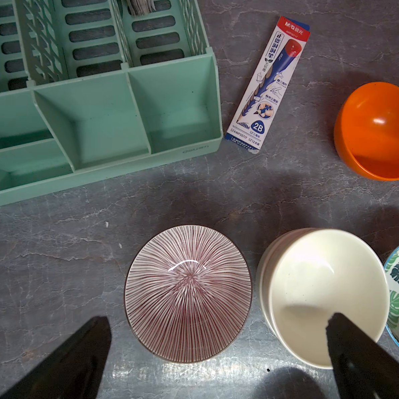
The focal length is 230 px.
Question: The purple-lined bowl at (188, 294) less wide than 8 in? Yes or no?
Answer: yes

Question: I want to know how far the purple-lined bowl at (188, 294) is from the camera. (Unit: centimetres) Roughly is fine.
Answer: roughly 24 cm

